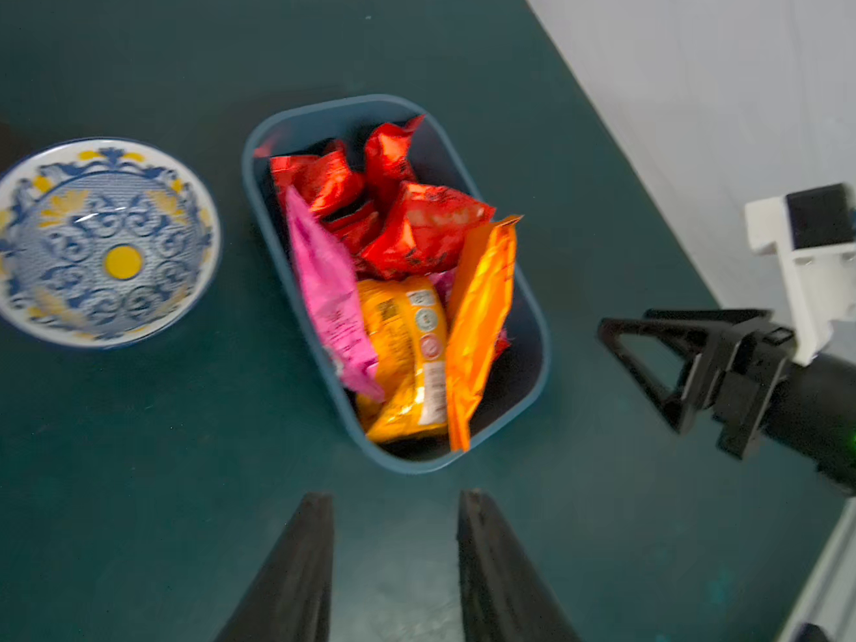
Q1. Express, in the camera's frame, the shift needed to bring the red tea bag near 433,215 to the location of the pink packet near 321,256: left/right, up/down, forward/back. Report lengths in inches.
A1. 2.8 to the left, 1.1 down, 1.4 back

Q2. relative to the blue storage box near 347,120, is the pink packet near 321,256 down or up in the photo
A2. down

Q3. Would the gripper, opening to 0.7 inches, be too small for the pink packet near 321,256?
A3. Yes

